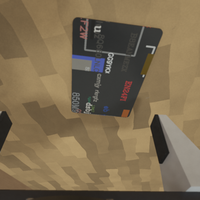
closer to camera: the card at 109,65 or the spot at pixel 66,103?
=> the card at 109,65
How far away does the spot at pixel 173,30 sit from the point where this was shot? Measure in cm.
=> 10.4 cm
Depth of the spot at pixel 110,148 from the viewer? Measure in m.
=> 0.212 m
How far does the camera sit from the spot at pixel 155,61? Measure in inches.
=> 4.7 in
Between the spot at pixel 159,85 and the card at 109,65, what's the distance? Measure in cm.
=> 4.4 cm
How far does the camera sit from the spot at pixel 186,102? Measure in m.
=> 0.150 m
